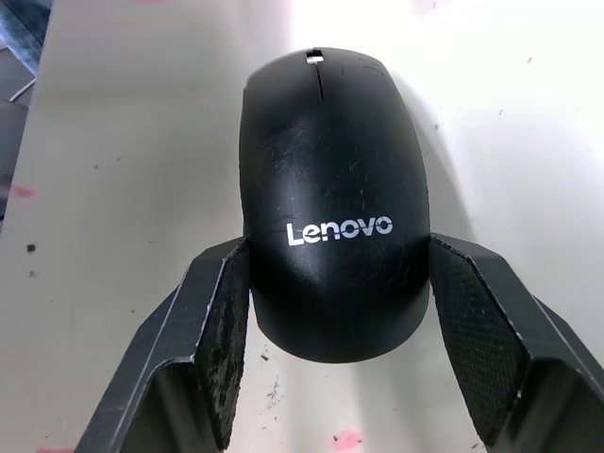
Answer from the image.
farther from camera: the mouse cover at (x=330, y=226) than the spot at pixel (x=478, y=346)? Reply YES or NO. YES.
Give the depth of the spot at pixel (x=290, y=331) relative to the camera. Roughly 9.2 centimetres from the viewpoint.
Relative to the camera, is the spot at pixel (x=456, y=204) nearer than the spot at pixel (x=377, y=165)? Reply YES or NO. NO.
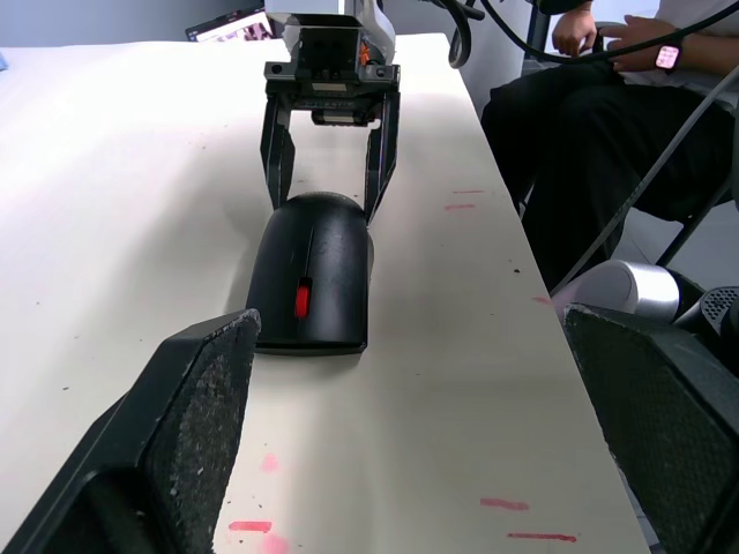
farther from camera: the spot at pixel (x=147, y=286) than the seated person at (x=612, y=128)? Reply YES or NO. NO.
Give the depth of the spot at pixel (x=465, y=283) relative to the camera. Roughly 24.4 centimetres from the viewpoint.
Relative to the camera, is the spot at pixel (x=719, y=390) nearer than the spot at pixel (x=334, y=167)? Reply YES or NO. YES.
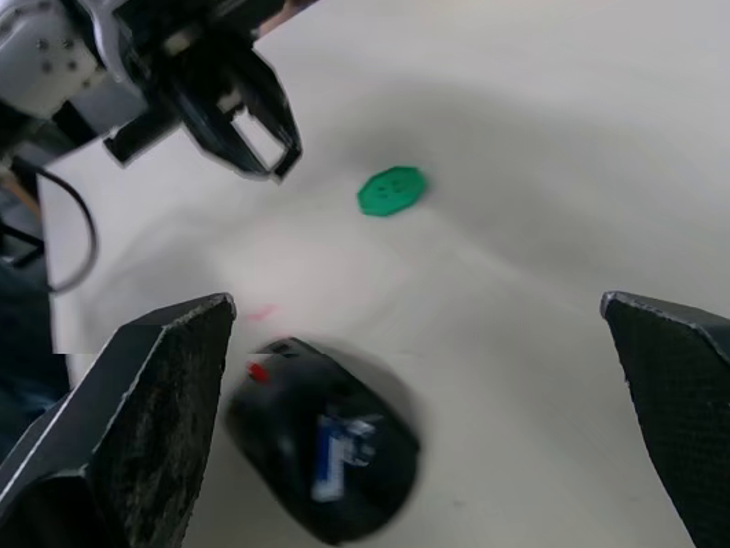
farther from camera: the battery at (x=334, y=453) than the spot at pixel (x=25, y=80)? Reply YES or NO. NO.
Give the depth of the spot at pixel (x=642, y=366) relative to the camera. Roughly 9.0 centimetres from the viewpoint.
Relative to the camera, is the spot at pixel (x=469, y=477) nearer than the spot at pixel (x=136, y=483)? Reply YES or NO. NO.
